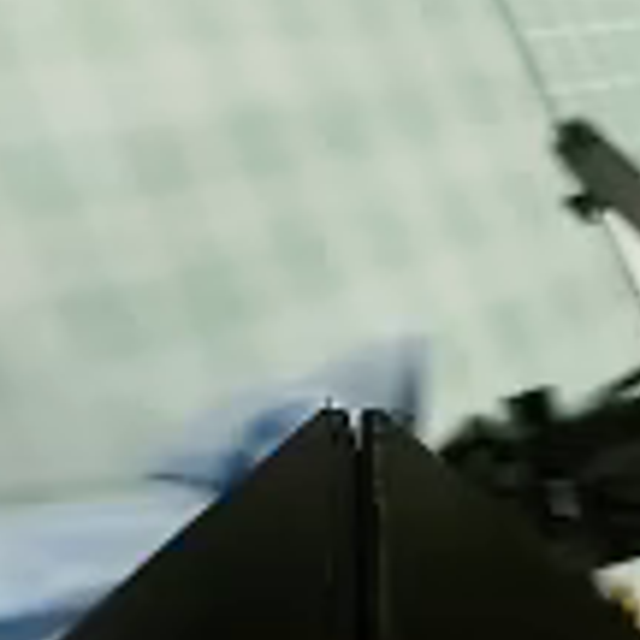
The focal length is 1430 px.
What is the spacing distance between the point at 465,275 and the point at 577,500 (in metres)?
0.314

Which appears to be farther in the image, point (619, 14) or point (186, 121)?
point (619, 14)

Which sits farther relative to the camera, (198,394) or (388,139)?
(388,139)

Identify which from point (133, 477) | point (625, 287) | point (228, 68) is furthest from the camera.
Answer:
point (625, 287)

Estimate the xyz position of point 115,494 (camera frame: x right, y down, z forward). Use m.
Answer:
(-0.090, 0.077, 0.636)

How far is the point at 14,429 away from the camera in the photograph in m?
0.614

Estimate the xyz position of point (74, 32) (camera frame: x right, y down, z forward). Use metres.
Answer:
(-0.125, -0.146, 0.722)

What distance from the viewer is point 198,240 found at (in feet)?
2.385

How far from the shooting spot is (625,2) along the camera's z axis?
1.144m

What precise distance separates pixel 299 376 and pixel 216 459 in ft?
0.258

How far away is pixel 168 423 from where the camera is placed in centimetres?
67.2

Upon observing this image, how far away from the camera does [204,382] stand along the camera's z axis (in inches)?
27.41

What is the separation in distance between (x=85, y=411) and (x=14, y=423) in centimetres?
3.8

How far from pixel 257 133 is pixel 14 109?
156 millimetres

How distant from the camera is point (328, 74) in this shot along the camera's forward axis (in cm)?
84.9

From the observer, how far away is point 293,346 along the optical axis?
74.6cm

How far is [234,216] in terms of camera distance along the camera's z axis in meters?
0.752

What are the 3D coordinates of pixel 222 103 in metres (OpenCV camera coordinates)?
(-0.053, -0.118, 0.777)

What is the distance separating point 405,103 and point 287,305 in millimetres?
201

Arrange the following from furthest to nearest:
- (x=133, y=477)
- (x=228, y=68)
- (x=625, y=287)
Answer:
(x=625, y=287), (x=228, y=68), (x=133, y=477)

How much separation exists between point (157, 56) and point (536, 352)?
0.306 meters

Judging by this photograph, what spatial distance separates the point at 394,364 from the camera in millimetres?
795

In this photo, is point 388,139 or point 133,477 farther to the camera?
point 388,139
